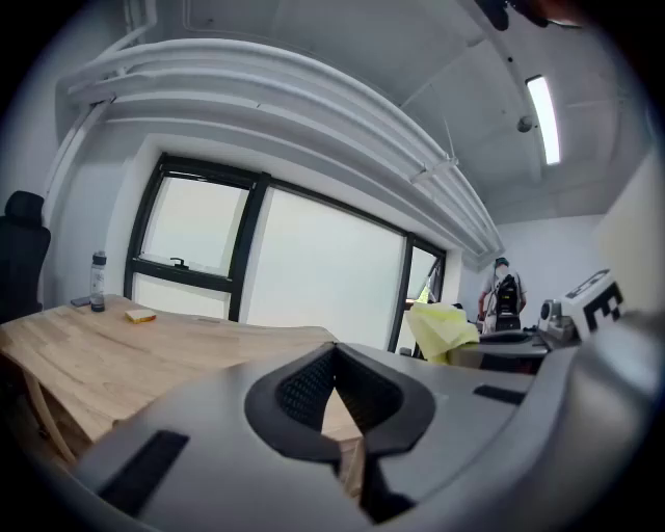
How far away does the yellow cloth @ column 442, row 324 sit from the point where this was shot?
Roughly 145 mm
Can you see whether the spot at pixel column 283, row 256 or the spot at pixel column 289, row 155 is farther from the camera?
The spot at pixel column 283, row 256
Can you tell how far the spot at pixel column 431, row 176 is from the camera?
Roughly 1018 mm
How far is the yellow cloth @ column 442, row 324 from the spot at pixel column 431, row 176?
Roughly 1344 mm
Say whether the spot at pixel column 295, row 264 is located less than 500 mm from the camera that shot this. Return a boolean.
False
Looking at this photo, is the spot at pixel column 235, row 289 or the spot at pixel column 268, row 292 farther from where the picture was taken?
The spot at pixel column 268, row 292
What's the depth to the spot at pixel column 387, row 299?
Roughly 1711 mm
